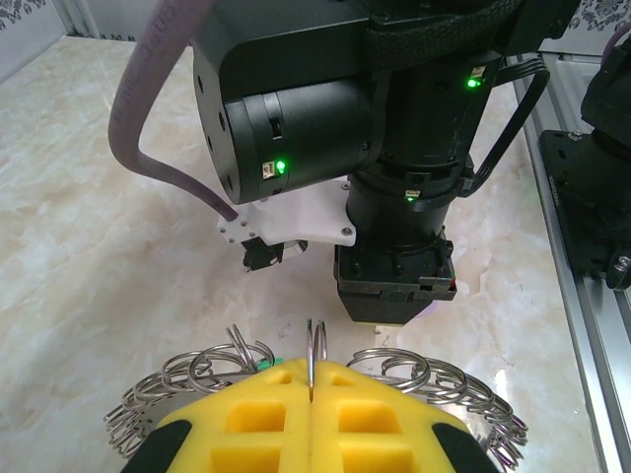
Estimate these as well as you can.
Give me the range from the camera to point (563, 377). Tell me briefly. Answer: About 27.3 centimetres from the camera.
Is point (536, 415) or point (568, 197) the nearer one? Tell me briefly. Answer: Point (536, 415) is the nearer one.
Depth estimate for point (321, 286), please. Tell me briefly. Answer: 32.5 centimetres.
Ranking point (319, 17) and point (613, 94) by distance from the camera, which comes out farther? Tell me briefly. Answer: The more distant is point (613, 94).
Let me know the depth of point (546, 176). Tell me briefly. Answer: About 40.5 centimetres from the camera.
